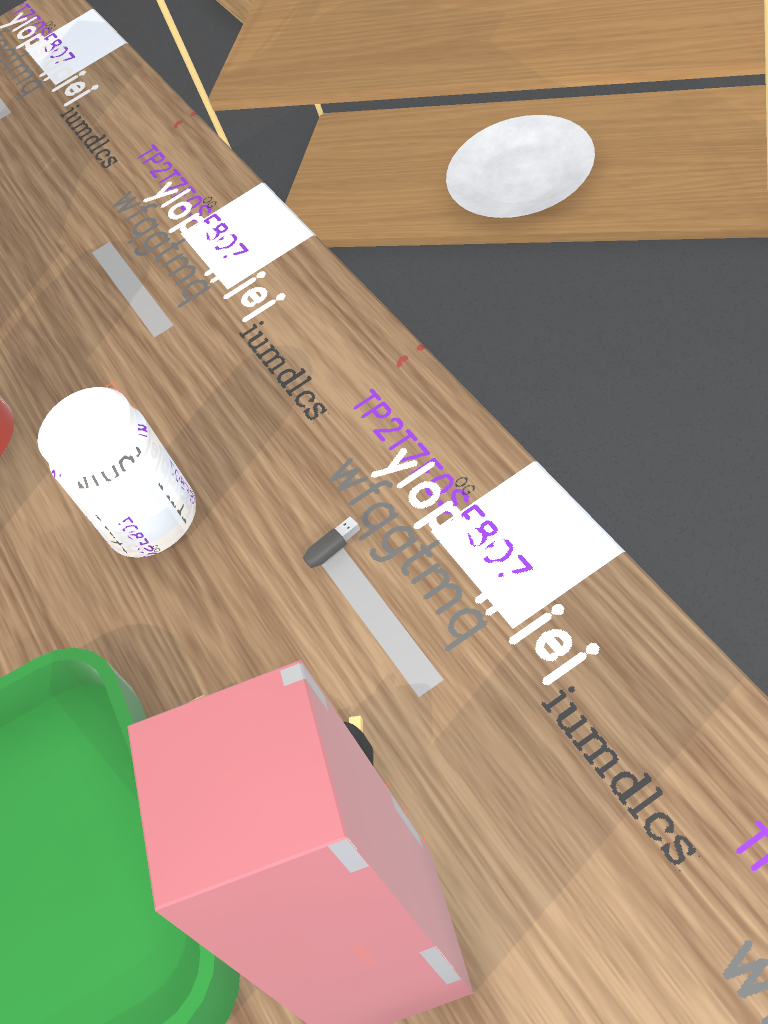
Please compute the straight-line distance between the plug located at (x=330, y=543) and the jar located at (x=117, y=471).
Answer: 12.7 centimeters
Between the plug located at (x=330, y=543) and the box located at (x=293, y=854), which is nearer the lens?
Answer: the box
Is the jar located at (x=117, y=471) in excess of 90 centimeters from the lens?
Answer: nope
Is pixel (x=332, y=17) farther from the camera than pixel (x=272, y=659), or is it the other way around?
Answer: pixel (x=332, y=17)
